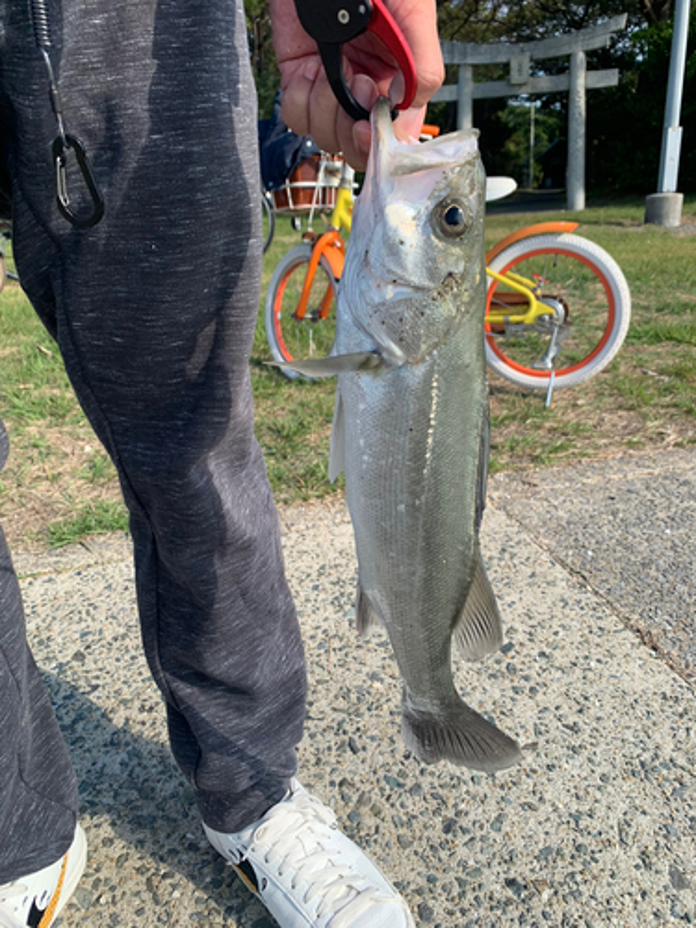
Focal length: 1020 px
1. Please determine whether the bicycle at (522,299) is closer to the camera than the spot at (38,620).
No.
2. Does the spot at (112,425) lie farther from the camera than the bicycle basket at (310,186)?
No.
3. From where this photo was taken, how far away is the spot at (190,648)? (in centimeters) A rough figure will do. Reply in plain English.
The camera is separated from the spot at (190,648) by 174 cm.
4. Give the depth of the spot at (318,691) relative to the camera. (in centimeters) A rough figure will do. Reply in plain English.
The z-distance from the camera to the spot at (318,691) is 221 cm.
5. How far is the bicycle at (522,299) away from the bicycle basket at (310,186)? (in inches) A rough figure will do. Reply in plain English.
In the real scene, the bicycle at (522,299) and the bicycle basket at (310,186) are separated by 36 in, point to point.
